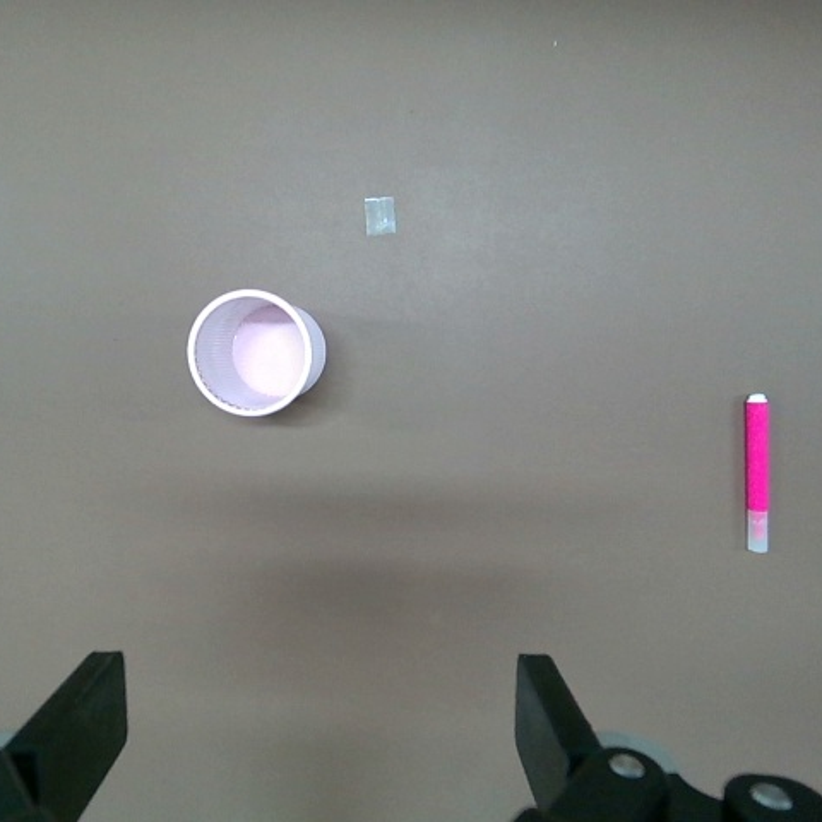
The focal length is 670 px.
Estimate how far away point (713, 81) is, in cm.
50.3
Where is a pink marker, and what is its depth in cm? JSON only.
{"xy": [757, 410], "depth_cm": 53.1}
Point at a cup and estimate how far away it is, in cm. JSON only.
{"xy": [254, 343], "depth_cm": 54.1}
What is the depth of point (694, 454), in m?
0.54
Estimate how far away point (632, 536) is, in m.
0.56
